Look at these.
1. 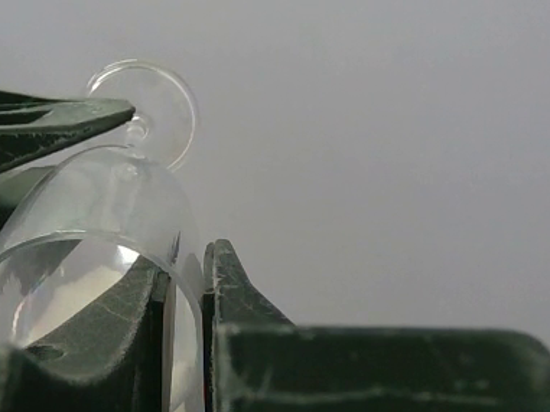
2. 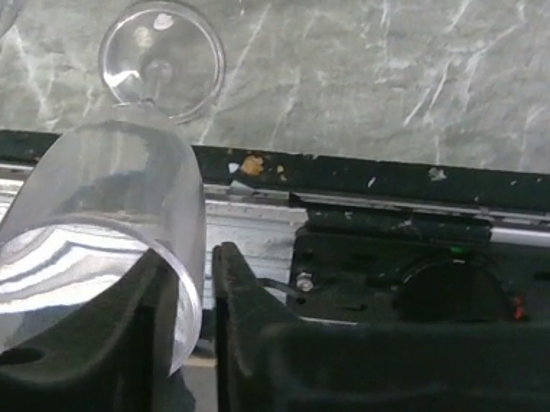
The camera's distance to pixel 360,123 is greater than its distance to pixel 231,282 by 22.1 cm.
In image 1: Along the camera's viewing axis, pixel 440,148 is 59.9 cm out.
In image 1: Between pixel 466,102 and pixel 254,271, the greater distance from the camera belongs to pixel 254,271.
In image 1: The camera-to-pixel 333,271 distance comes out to 68.2 cm.
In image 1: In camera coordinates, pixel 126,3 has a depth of 61.2 cm.
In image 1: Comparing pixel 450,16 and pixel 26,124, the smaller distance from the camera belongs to pixel 26,124.
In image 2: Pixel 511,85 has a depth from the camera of 31.7 cm.
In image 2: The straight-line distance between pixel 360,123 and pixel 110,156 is 19.8 cm.
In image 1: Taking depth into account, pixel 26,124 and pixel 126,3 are 45.3 cm apart.
